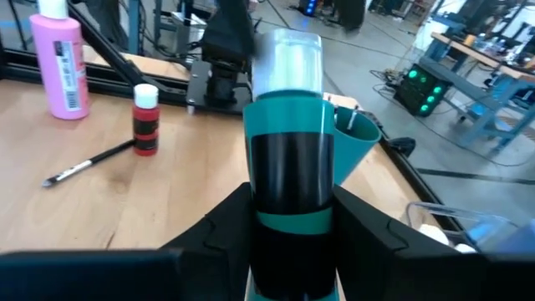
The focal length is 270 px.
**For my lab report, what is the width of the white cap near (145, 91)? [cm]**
~2.7 cm.

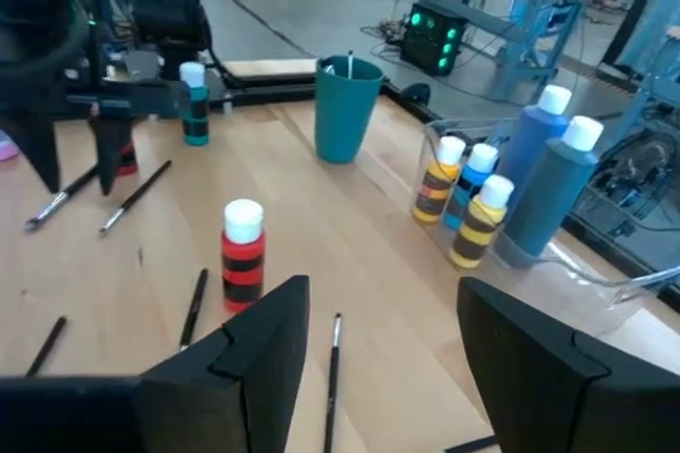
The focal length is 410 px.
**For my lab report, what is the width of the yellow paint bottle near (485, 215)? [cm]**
~3.3 cm.

